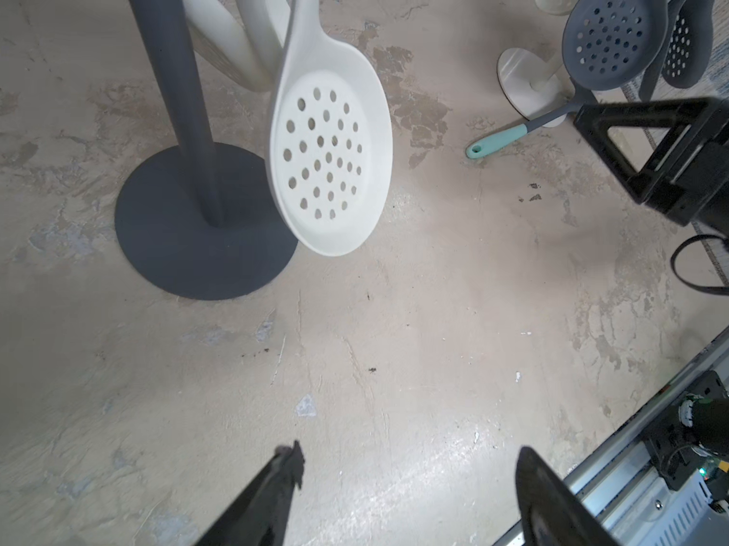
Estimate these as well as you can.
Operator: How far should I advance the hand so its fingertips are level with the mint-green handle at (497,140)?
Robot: 38.8 centimeters
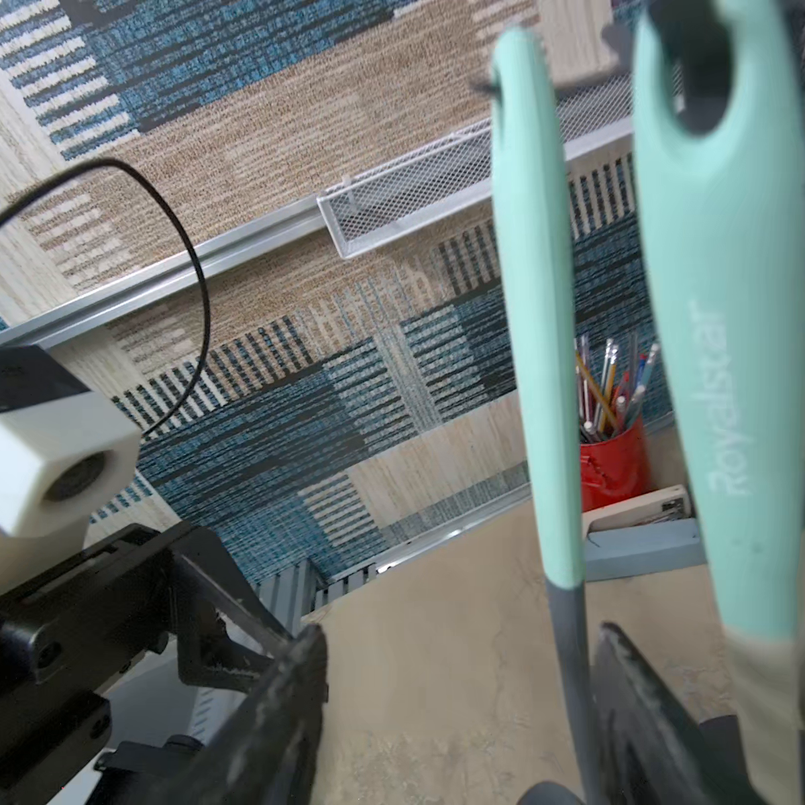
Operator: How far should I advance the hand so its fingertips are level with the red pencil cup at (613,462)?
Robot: 32.0 centimeters
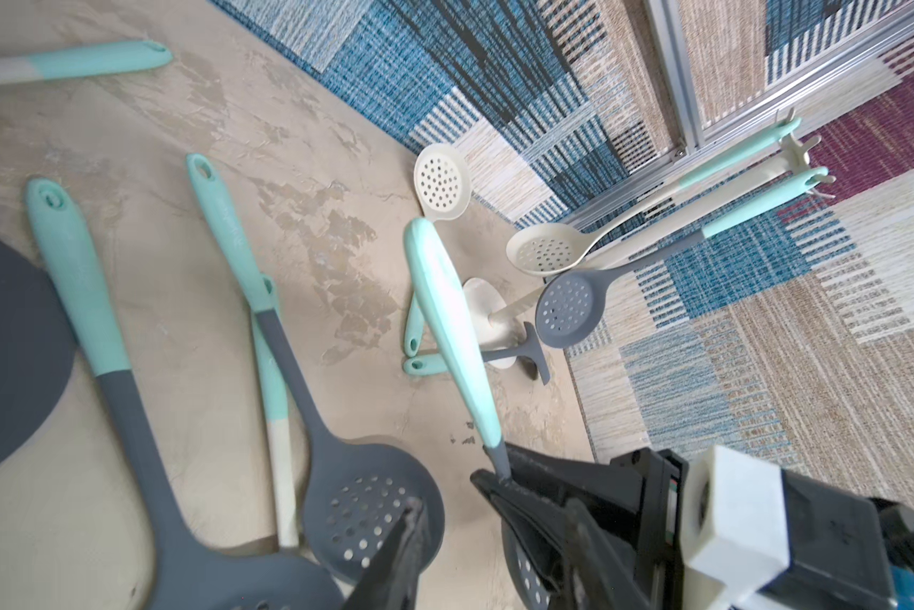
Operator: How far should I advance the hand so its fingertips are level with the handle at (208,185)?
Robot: 19.6 centimeters
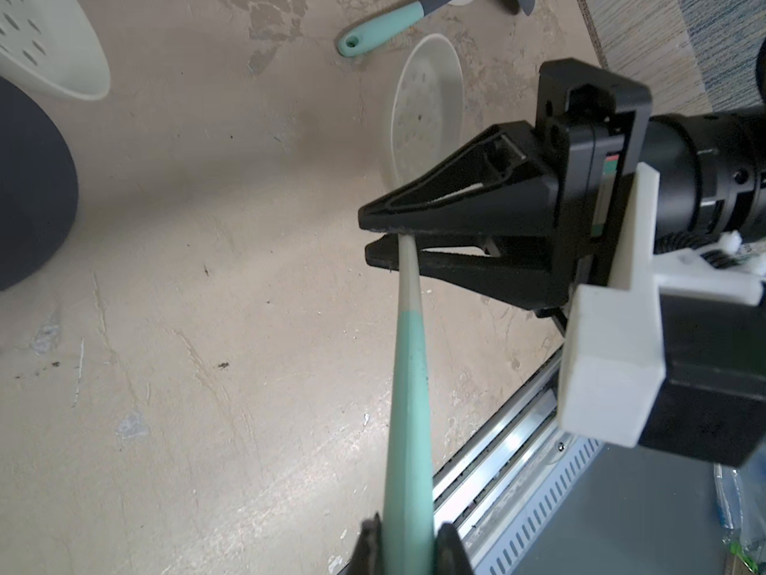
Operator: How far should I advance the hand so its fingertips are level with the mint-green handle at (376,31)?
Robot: 38.2 centimeters
